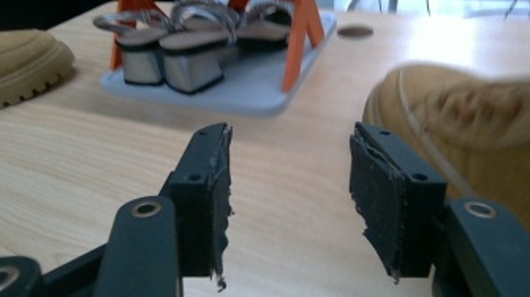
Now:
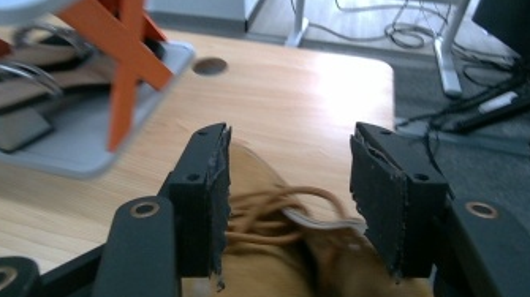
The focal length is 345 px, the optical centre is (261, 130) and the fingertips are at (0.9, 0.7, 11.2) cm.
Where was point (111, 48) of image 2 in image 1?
out of view
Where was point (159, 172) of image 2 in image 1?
[328, 113]
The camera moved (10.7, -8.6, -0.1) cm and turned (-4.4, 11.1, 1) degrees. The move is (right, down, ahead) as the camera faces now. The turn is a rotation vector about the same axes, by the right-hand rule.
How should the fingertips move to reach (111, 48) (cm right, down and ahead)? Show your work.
Same point in image 1: out of view, so can't triangulate
Depth: about 31.3 cm
Right of the camera = (x - centre x) * depth / focal length = (111 - 261) * 31.3 / 345 = -13.6 cm
Down from the camera = (y - centre y) * depth / focal length = (48 - 130) * 31.3 / 345 = -7.4 cm
From the fingertips = (right, down, depth) - fingertips = (-13.6, -7.4, 31.3) - (0.9, 0.7, 11.2) = (-14.5, -8.1, 20.1) cm
Between the fingers? no
